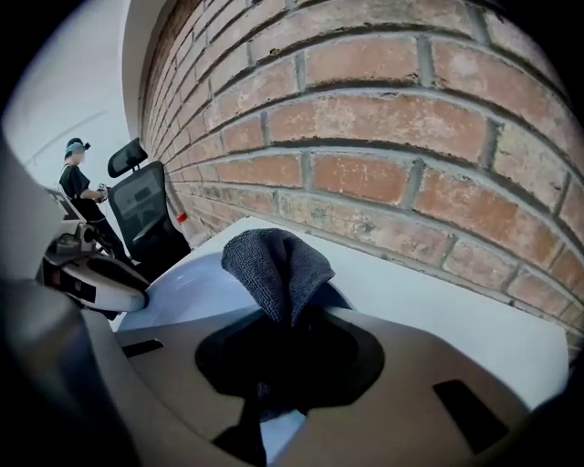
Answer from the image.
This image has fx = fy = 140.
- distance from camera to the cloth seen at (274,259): 0.096 m
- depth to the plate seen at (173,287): 0.164 m
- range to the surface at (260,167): 0.205 m
